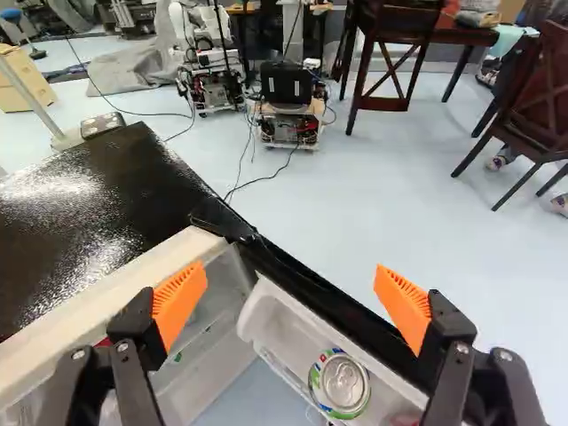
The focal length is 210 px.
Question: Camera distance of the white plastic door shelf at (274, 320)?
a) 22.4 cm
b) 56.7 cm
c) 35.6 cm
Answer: c

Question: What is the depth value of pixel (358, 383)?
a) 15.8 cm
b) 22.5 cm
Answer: b

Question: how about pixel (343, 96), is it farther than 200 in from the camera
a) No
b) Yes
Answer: a

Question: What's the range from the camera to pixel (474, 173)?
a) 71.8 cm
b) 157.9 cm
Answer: b

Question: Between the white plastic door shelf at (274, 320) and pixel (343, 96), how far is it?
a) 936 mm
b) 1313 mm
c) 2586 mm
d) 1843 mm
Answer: c

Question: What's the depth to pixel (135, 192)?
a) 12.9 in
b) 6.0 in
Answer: a

